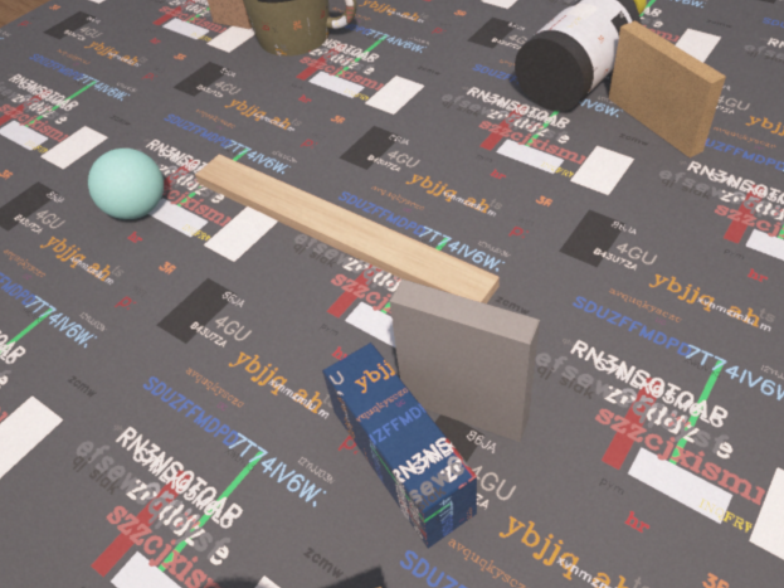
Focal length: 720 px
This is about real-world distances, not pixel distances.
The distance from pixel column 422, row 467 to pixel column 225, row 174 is 30cm.
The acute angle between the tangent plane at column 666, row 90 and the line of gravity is 0°.
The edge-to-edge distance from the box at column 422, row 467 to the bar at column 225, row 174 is 8cm.
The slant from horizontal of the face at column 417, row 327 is 90°.
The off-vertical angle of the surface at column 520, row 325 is 90°.
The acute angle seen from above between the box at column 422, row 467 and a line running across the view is 57°.
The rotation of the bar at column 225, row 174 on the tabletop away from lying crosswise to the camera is 34°.
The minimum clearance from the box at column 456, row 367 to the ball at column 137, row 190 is 23cm.
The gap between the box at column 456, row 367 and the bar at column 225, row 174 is 6cm.
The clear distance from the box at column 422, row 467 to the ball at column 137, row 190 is 21cm.
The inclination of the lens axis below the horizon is 51°.
